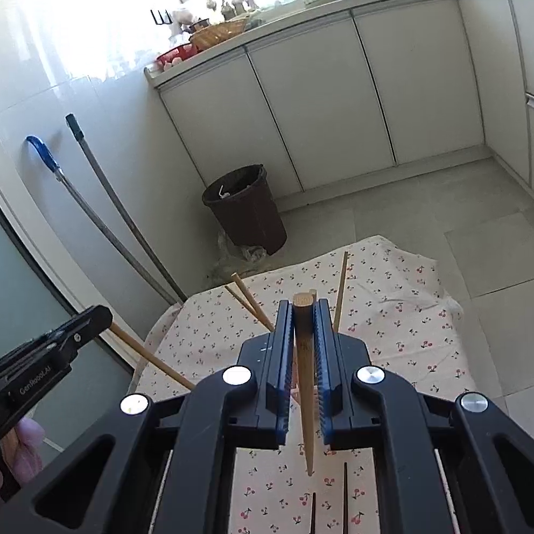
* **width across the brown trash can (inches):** 8.4
